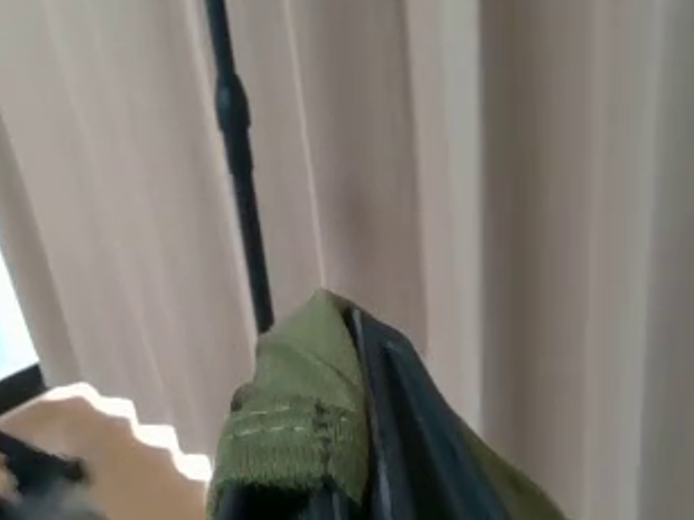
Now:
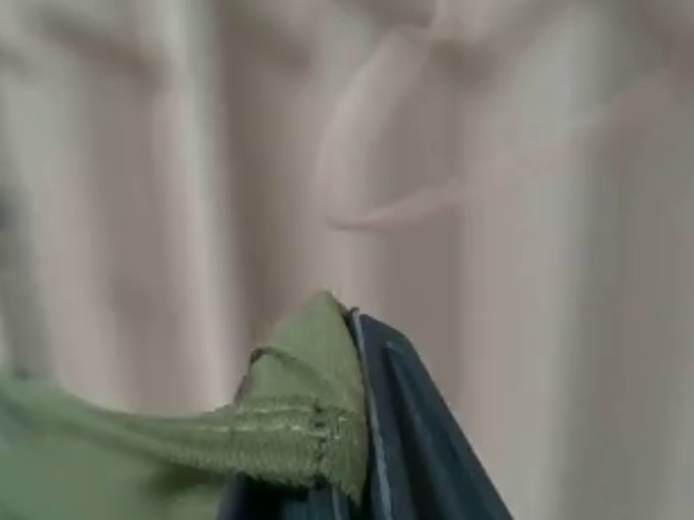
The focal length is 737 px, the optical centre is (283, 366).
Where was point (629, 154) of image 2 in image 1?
out of view
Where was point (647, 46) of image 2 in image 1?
out of view
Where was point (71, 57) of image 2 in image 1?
out of view
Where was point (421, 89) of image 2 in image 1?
out of view
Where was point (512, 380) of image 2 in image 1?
out of view
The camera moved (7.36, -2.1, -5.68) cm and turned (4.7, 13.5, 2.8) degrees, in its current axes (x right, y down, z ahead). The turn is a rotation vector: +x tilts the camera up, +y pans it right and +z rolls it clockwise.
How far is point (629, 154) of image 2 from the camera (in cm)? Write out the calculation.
In image 1: out of view, so can't triangulate
Estimated depth ~ 57.3 cm
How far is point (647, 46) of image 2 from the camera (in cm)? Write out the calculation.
In image 1: out of view, so can't triangulate
Estimated depth ~ 53.3 cm
